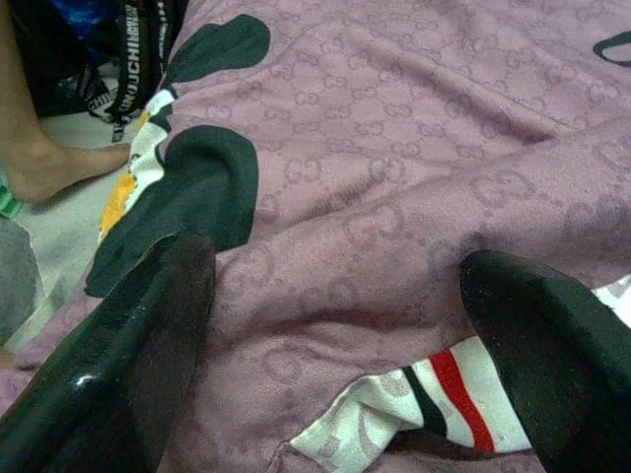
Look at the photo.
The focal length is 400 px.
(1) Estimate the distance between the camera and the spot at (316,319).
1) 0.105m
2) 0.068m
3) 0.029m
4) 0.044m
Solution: 1
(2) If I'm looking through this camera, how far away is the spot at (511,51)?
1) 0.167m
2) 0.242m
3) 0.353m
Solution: 2
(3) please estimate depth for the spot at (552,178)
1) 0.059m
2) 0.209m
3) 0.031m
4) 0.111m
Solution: 4
